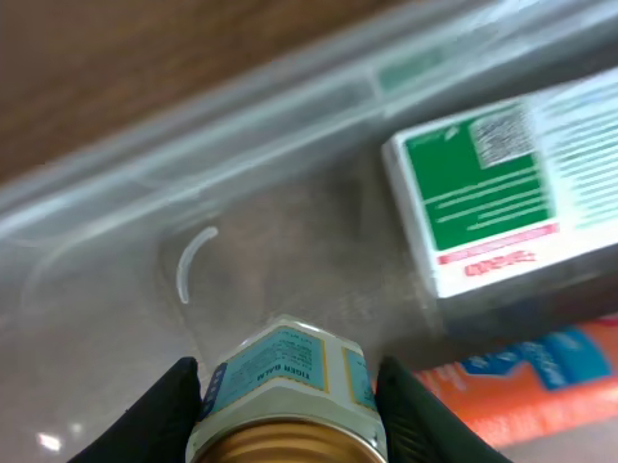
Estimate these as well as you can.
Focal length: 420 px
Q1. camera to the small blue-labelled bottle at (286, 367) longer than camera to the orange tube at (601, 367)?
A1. nope

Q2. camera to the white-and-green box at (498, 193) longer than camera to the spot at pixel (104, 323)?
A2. nope

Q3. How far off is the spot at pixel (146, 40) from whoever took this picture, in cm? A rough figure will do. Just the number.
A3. 15

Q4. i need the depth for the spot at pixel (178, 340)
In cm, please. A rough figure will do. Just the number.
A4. 16

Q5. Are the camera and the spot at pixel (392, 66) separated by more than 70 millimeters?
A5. yep

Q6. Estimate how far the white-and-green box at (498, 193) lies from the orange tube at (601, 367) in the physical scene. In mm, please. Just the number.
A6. 60

